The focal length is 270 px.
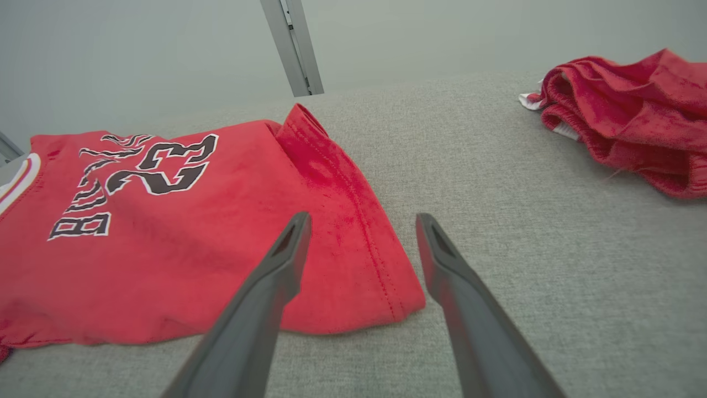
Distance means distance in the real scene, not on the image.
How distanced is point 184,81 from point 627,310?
2.764 ft

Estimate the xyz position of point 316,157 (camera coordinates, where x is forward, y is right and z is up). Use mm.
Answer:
(192, -25, 29)

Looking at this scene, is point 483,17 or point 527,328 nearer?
point 527,328

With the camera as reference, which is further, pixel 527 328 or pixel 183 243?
pixel 183 243

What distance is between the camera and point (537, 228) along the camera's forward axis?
153 mm

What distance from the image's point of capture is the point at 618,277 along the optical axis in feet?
0.419

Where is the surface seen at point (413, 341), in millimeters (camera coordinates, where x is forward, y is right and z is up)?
(125, 28, -66)

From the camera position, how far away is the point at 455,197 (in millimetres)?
178

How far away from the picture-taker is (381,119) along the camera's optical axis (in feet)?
0.877

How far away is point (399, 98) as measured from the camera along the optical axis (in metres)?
0.303

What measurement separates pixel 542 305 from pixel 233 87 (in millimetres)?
740

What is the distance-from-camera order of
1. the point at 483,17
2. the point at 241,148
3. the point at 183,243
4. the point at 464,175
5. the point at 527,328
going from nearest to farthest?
1. the point at 527,328
2. the point at 183,243
3. the point at 464,175
4. the point at 241,148
5. the point at 483,17

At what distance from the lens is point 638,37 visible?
1.706 ft

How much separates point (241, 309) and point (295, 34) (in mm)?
647

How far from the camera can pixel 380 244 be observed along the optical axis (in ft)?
0.469

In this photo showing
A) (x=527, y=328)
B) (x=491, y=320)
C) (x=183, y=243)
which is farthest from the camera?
(x=183, y=243)

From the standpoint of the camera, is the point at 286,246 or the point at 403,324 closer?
the point at 286,246

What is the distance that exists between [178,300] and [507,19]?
692 millimetres

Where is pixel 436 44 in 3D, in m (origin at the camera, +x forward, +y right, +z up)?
(0.571, 0.178, 0.326)

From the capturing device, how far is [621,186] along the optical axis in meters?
0.163

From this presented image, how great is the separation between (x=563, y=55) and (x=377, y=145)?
599mm

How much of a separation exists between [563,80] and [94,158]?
422mm

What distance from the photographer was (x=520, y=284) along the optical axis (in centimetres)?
13.4
